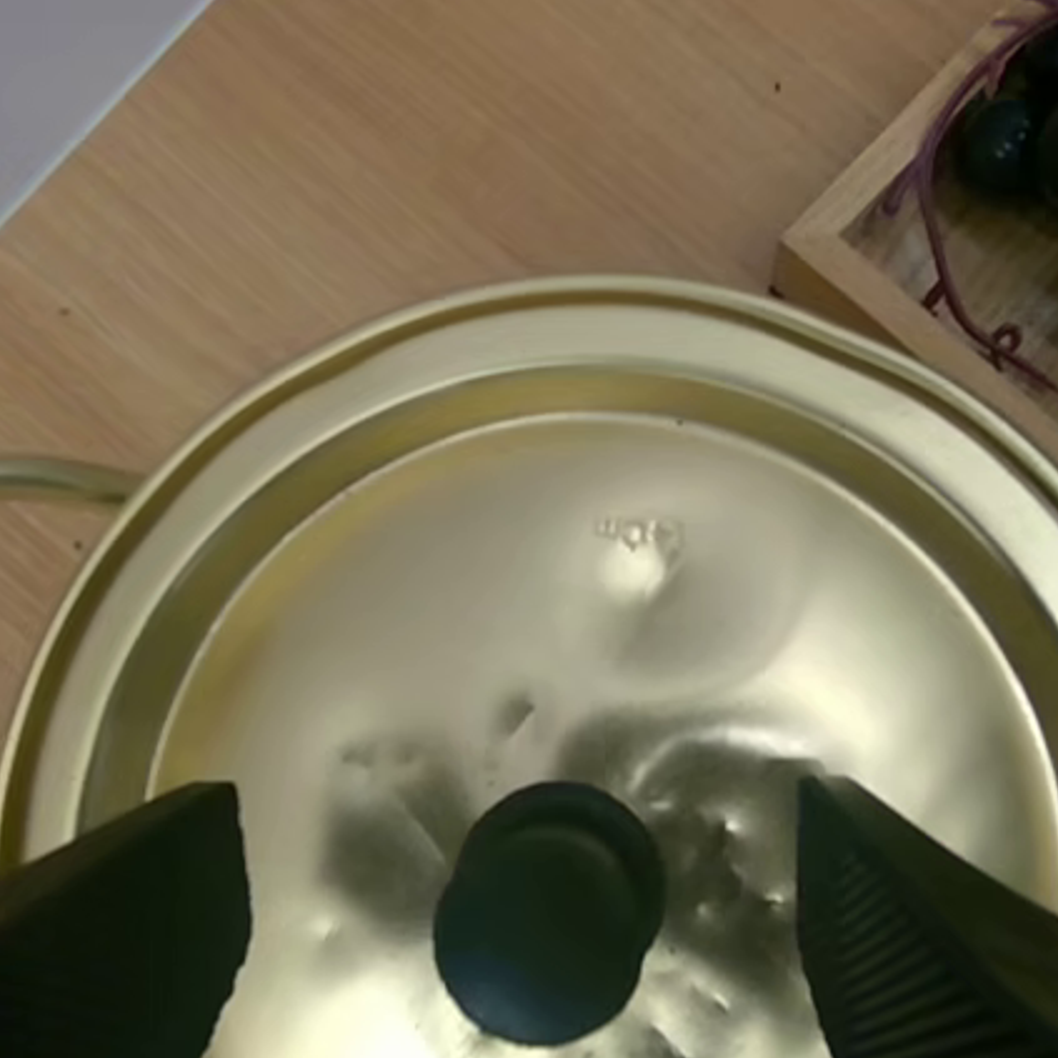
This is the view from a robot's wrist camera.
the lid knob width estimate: 2.4 centimetres
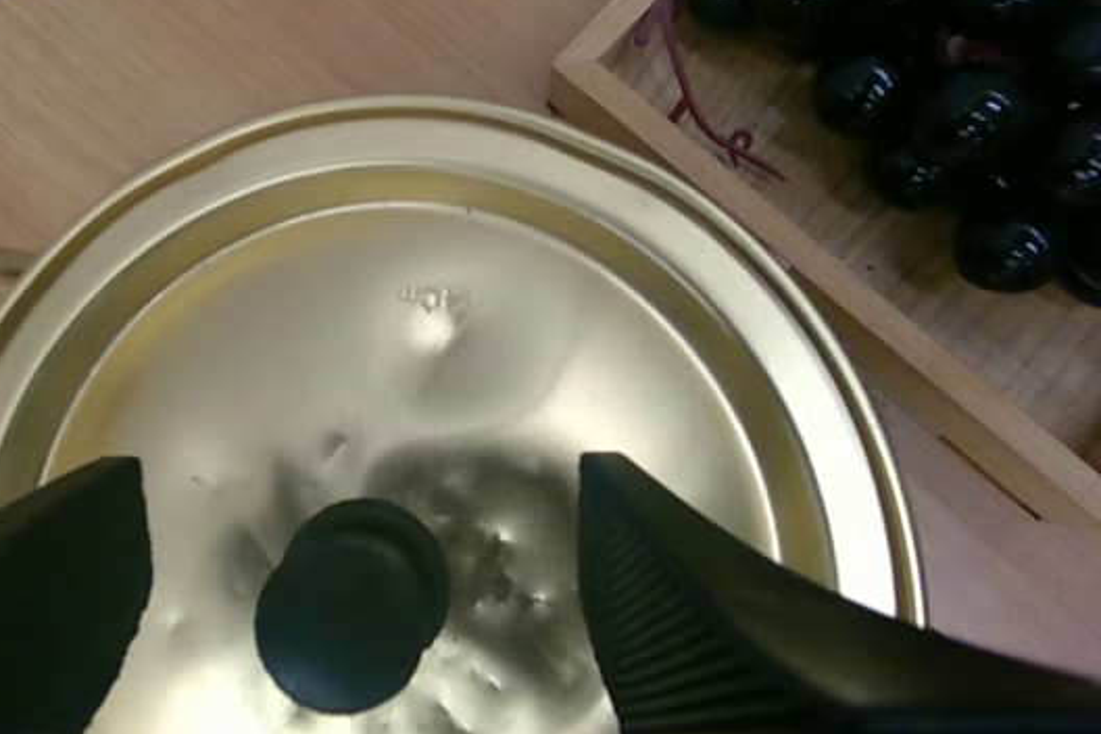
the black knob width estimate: 2.3 centimetres
